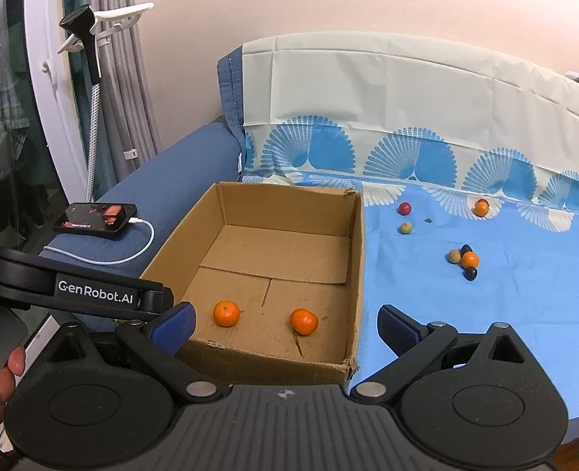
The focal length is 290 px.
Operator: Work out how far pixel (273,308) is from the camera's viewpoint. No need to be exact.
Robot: About 0.43 metres from the camera.
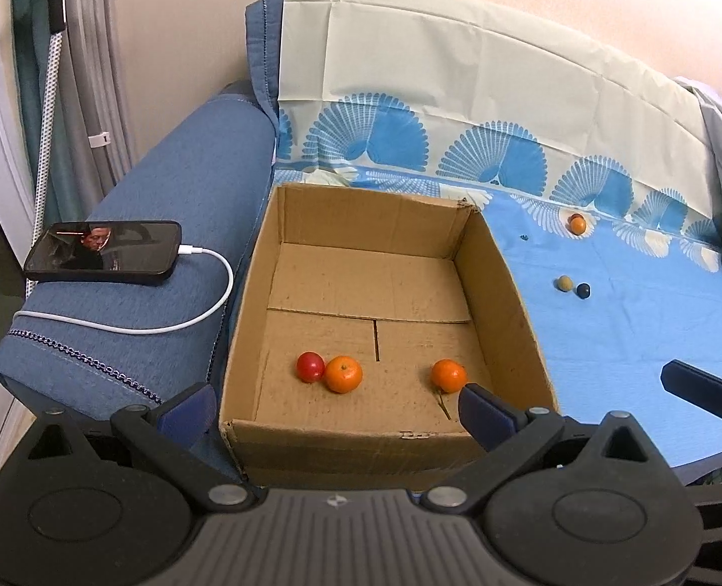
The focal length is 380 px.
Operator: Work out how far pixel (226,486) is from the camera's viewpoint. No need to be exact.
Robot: About 0.06 metres from the camera.
